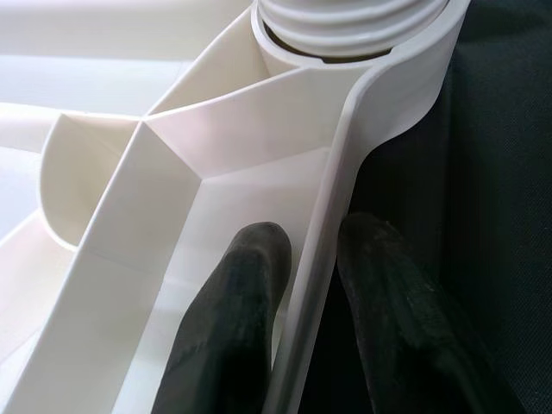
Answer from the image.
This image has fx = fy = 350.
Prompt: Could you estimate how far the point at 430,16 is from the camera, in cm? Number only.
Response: 9.4

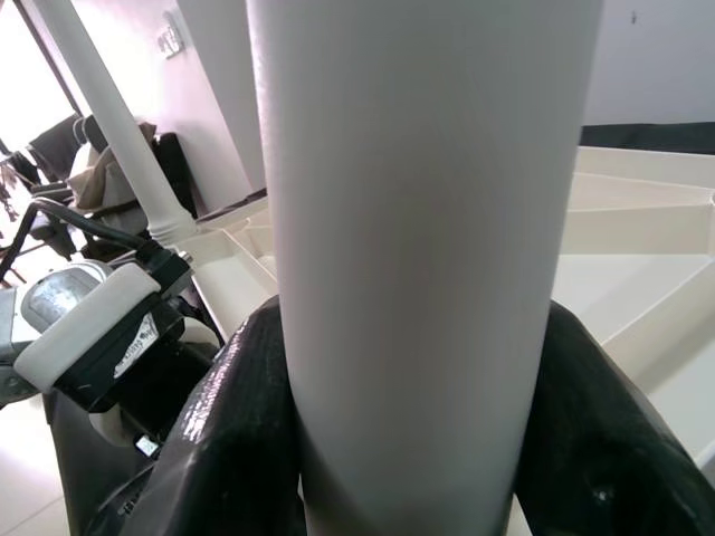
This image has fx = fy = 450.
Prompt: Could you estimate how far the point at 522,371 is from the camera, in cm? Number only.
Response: 5.8

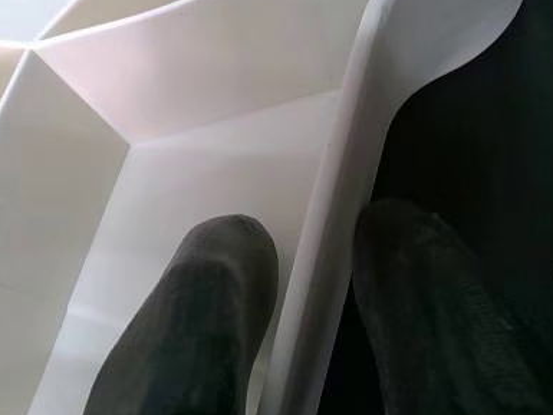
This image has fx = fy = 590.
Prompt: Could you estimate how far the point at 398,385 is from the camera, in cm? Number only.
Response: 6.8

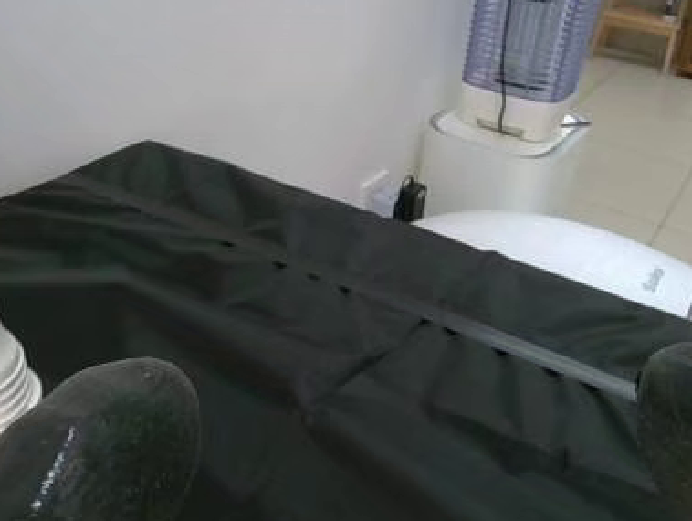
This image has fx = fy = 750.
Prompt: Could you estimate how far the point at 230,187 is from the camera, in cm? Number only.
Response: 66.1

